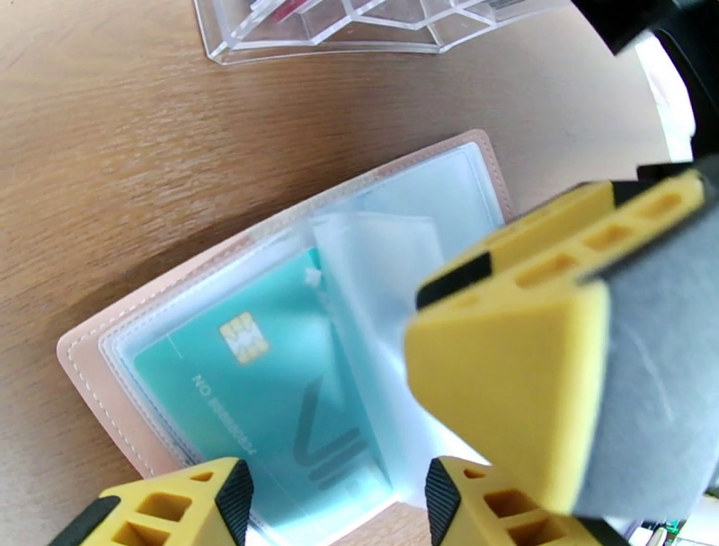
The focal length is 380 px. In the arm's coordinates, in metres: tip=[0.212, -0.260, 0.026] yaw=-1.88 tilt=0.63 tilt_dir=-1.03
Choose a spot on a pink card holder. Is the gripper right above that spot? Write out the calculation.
Pink card holder: at (99, 346)
Going straight down, the gripper lands at: (325, 445)
Offset right in the picture ≈ -0.061 m
Offset up in the picture ≈ 0.032 m
Picture right, in the arm's axes = (cos(yaw), sin(yaw)) = (cos(-1.88), sin(-1.88)) = (-0.304, -0.953)
Picture up, in the arm's axes = (-sin(yaw), cos(yaw)) = (0.953, -0.304)
Move = offset right × picture right + offset up × picture up = -0.061 × (-0.304, -0.953) + 0.032 × (0.953, -0.304) = (0.049, 0.048) m
Target = tip + move = (0.212, -0.260) + (0.049, 0.048) = (0.261, -0.212) m
Length of the move = √(0.049² + 0.048²) = 0.069 m
Lined up (within 0.02 m)? 0.069 ≥ 0.02, so no
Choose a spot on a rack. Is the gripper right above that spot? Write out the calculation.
Rack: at (359, 28)
Going straight down, the gripper lands at: (325, 445)
Offset right in the picture ≈ 0.014 m
Offset up in the picture ≈ 0.138 m
Picture right, in the arm's axes = (cos(yaw), sin(yaw)) = (cos(-1.88), sin(-1.88)) = (-0.304, -0.953)
Picture up, in the arm's axes = (-sin(yaw), cos(yaw)) = (0.953, -0.304)
Move = offset right × picture right + offset up × picture up = 0.014 × (-0.304, -0.953) + 0.138 × (0.953, -0.304) = (0.127, -0.055) m
Target = tip + move = (0.212, -0.260) + (0.127, -0.055) = (0.339, -0.315) m
Length of the move = √(0.127² + (-0.055)²) = 0.138 m
Lined up (within 0.02 m)? 0.138 ≥ 0.02, so no
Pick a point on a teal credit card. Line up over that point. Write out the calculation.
Teal credit card: at (261, 386)
Going straight down, the gripper lands at: (325, 445)
Offset right in the picture ≈ -0.018 m
Offset up in the picture ≈ 0.020 m
Picture right, in the arm's axes = (cos(yaw), sin(yaw)) = (cos(-1.88), sin(-1.88)) = (-0.304, -0.953)
Picture up, in the arm's axes = (-sin(yaw), cos(yaw)) = (0.953, -0.304)
Move = offset right × picture right + offset up × picture up = -0.018 × (-0.304, -0.953) + 0.020 × (0.953, -0.304) = (0.025, 0.011) m
Target = tip + move = (0.212, -0.260) + (0.025, 0.011) = (0.237, -0.249) m
Length of the move = √(0.025² + 0.011²) = 0.027 m
Lined up to begin with (within 0.02 m)? 0.027 ≥ 0.02, so no
